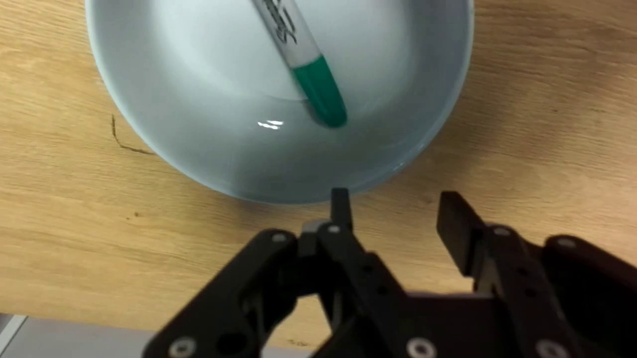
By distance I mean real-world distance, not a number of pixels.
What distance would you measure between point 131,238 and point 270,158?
17.5cm

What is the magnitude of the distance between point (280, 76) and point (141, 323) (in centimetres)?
33.5

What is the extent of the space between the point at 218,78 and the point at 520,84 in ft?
0.671

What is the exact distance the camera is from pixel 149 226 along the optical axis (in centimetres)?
32.1

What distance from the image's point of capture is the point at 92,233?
1.066ft

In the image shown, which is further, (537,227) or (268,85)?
(537,227)

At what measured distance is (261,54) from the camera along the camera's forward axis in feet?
0.754

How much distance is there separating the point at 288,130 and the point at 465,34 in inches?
4.99

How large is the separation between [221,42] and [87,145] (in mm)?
135

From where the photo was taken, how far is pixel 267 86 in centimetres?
24.2

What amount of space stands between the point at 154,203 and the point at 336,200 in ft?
0.685

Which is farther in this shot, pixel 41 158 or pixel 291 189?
pixel 41 158

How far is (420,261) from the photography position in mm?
363

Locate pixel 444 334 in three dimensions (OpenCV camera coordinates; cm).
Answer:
(2.9, 3.6, 8.6)

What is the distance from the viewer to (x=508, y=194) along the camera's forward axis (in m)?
0.312

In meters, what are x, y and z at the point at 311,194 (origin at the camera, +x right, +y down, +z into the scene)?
(-0.006, 0.009, 0.224)

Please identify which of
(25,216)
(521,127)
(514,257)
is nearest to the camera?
(514,257)

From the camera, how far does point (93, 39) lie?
6.44 inches

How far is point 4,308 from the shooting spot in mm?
387

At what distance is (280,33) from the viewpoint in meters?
0.217

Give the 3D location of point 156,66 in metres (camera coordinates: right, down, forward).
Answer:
(-0.093, -0.064, 0.207)

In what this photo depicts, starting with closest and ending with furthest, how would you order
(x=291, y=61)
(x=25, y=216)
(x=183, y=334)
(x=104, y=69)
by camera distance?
(x=183, y=334), (x=104, y=69), (x=291, y=61), (x=25, y=216)

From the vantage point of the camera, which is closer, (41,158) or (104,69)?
(104,69)
